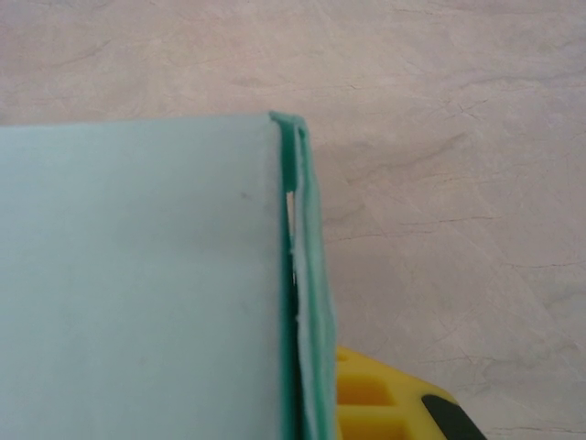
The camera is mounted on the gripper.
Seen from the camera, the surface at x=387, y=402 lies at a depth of 2.4 inches.
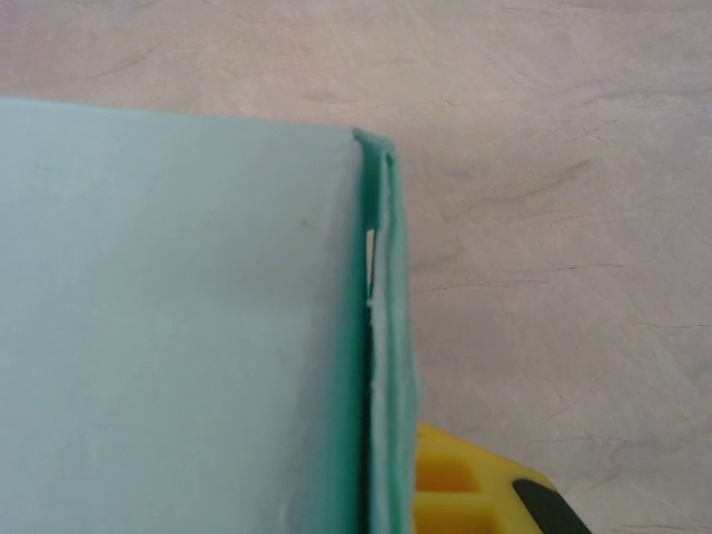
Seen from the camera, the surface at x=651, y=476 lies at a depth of 7.1 inches.
